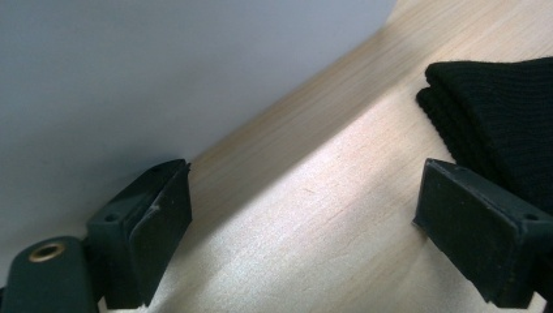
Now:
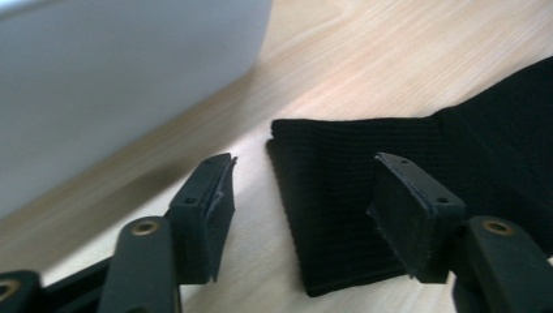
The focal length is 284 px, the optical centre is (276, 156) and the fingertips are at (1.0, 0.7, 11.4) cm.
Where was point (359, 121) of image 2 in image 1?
[525, 63]
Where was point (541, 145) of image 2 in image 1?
out of view
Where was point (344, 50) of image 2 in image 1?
[474, 2]
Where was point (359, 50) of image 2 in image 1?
[490, 1]
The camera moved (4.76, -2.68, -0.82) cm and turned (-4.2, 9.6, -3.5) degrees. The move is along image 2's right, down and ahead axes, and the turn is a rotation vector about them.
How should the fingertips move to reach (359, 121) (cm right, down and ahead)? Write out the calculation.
Same point in image 1: (525, 63)
Lens distortion: small
Without the rotation = (525, 63) rotated by (4.2, -9.6, 3.5) degrees = (460, 65)
Disparity in x = 460 - 359 = 101 px
Pixels from centre = 460 - 276 = 184 px
Depth = (focal length * move right - pixels from centre * move ahead) / disparity = (284 * 4.76 - 184 * (-0.82)) / 101 = (1351.84 - (-150.88)) / 101 = 1502.72 / 101 = 14.9 cm
Right of the camera = (x - centre x) * depth / focal length = (359 - 276) * 14.9 / 284 = 4.4 cm
Down from the camera = (y - centre y) * depth / focal length = (121 - 156) * 14.9 / 284 = -1.8 cm
Offset = (right, down, depth) - fingertips = (4.4, -1.8, 14.9) - (1.0, 0.7, 11.4) = (3.4, -2.5, 3.5) cm
Is that point where the fingertips would close? no
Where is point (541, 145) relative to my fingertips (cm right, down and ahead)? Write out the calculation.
Same point in image 1: out of view, so can't triangulate
Depth by eye: about 17.5 cm
Right of the camera: about 16.5 cm
Down from the camera: about -0.7 cm
Offset = (right, down, depth) - fingertips = (16.5, -0.7, 17.5) - (1.0, 0.7, 11.4) = (15.5, -1.4, 6.1) cm
Is that point where the fingertips would close? no
